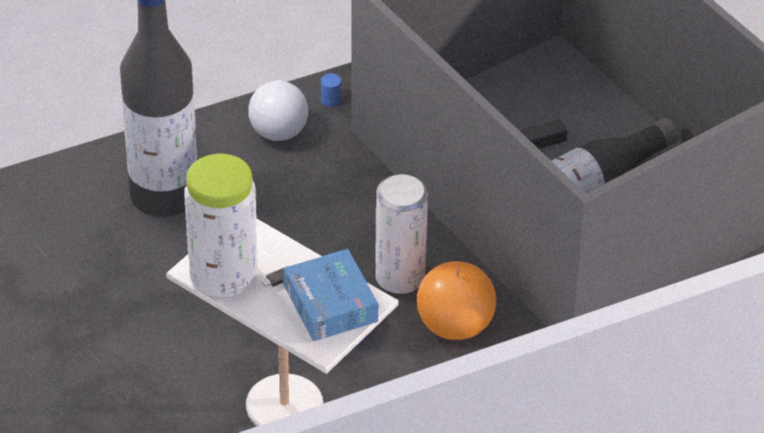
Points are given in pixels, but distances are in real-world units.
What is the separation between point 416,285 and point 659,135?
333 mm

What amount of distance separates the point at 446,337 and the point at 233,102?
439mm

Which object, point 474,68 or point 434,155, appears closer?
point 434,155

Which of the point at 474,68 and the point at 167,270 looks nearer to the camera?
the point at 167,270

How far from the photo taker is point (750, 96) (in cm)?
290.1

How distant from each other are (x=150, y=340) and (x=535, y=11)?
0.619m

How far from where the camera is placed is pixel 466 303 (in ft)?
9.195

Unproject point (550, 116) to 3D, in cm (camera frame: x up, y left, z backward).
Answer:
(11.3, -19.1, -308.6)

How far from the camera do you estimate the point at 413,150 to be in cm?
295.7

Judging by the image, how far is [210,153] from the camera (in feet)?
9.983

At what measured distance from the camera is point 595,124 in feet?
10.099

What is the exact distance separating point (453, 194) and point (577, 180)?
0.136m

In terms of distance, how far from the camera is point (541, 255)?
2.810 m

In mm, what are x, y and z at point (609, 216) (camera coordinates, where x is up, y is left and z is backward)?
(0, -228, -2730)

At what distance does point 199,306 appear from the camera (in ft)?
9.461

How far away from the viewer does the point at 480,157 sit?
2.832 m

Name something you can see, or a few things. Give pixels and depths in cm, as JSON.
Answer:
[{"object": "ball", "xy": [277, 110], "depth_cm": 301.0}, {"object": "block", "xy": [546, 133], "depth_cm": 304.0}]
